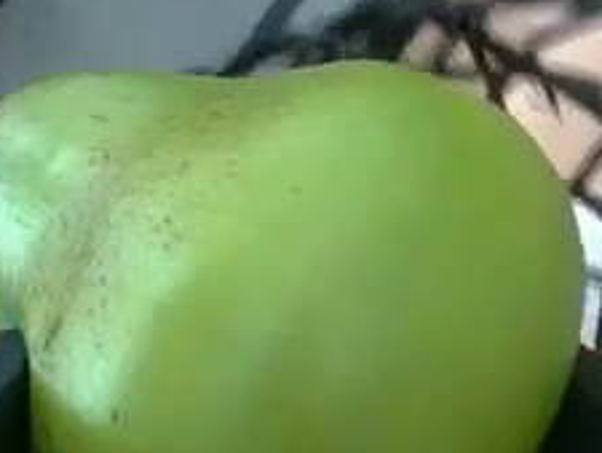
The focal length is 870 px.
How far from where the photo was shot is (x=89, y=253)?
0.298 feet

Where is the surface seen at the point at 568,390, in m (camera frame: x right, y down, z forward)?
(0.027, 0.017, 0.093)

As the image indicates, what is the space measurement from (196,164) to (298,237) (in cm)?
1.5

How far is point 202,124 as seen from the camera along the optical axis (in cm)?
9.7

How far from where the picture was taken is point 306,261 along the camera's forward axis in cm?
8.2

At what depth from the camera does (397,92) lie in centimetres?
9.4

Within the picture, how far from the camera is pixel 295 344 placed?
3.20 inches

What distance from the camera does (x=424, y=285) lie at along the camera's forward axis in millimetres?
85

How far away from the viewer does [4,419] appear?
0.083m

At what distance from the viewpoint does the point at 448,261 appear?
0.281 feet

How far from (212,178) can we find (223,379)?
21 mm

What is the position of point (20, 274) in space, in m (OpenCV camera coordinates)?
(-0.034, 0.006, 0.101)

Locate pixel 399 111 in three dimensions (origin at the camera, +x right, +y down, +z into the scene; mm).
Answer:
(10, -12, 91)

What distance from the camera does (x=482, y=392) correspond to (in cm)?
8.6
